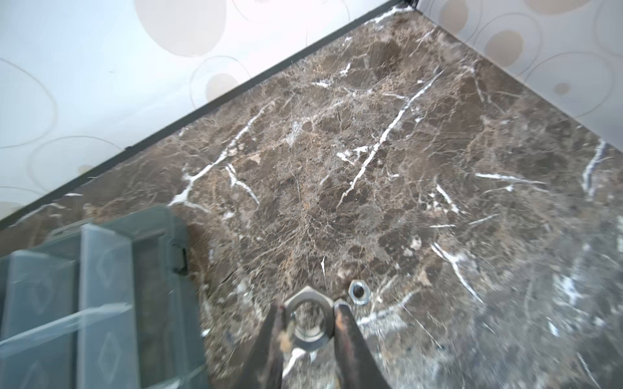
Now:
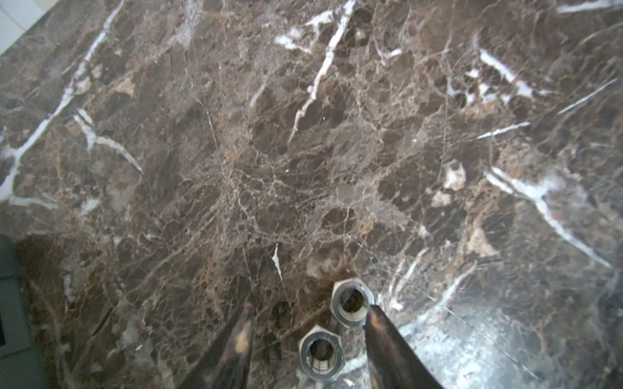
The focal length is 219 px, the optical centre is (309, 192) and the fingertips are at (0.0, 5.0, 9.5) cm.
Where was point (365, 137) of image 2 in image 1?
[375, 213]
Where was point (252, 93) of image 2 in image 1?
[321, 178]
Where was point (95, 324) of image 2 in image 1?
[223, 277]
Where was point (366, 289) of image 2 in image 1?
[366, 287]
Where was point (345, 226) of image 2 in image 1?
[359, 255]
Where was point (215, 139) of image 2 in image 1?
[299, 197]
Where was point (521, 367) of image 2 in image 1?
[434, 341]
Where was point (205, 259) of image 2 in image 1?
[286, 256]
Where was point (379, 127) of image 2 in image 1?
[383, 210]
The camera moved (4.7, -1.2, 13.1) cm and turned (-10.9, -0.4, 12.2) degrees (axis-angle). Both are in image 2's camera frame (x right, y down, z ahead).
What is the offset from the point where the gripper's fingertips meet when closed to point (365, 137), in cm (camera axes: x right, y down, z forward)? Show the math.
Match in image 1: (375, 213)
Lens distortion: small, but non-square pixels can throw off triangulation
Depth by eye ≈ 13.3 cm
Right of the camera ≈ 3.5 cm
Down from the camera ≈ -3.2 cm
From the fingertips = (right, down, depth) - fingertips = (3.5, -3.2, 13.3) - (0.0, 5.0, 9.5) = (3.5, -8.2, 3.8) cm
If I closed now, would that point be between the fingertips? no
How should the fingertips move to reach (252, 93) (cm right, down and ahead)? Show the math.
Match in image 1: (321, 178)
Lens distortion: small
Without the rotation = (321, 178) rotated by (10.9, 0.4, -12.2) degrees = (315, 133)
Shift in x = 315 - 252 = 63 px
Pixels from centre = 315 - 309 = 6 px
Depth = (focal length * move right - pixels from centre * move ahead) / shift = (219 * 4.7 - 6 * 13.1) / 63 = (1029.3 - 78.6) / 63 = 950.7 / 63 = 15.1 cm
Right of the camera ≈ -3.9 cm
Down from the camera ≈ -6.4 cm
From the fingertips = (right, down, depth) - fingertips = (-3.9, -6.4, 15.1) - (0.0, 5.0, 9.5) = (-3.9, -11.4, 5.6) cm
If I closed now, would that point be between the fingertips? no
